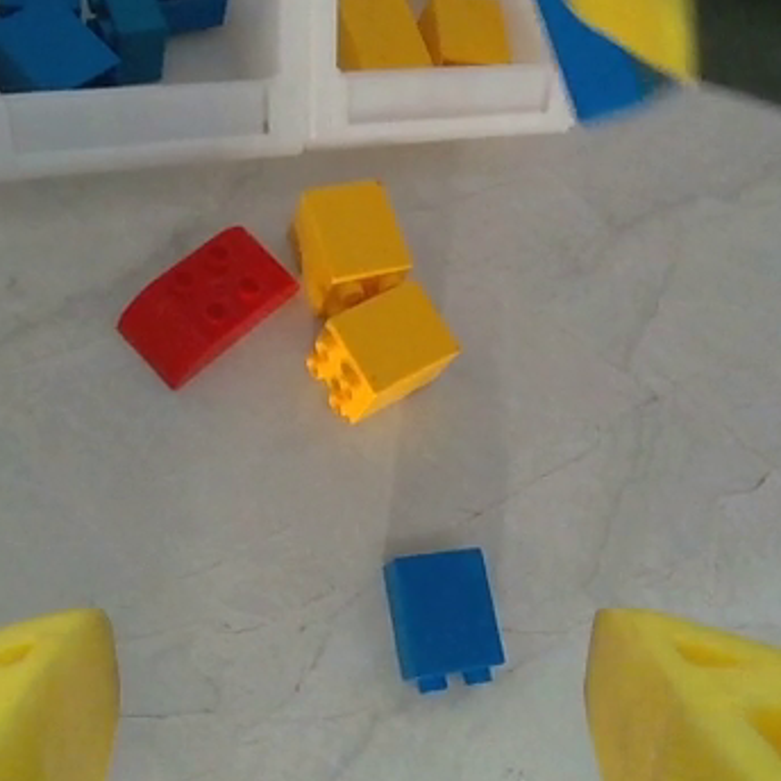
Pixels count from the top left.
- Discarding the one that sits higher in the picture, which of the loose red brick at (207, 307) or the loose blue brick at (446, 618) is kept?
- the loose blue brick
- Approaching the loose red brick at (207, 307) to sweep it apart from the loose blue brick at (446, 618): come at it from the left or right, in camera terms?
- right
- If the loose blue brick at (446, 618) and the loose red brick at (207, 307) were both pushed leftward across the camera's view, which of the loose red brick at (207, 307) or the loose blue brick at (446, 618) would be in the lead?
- the loose red brick
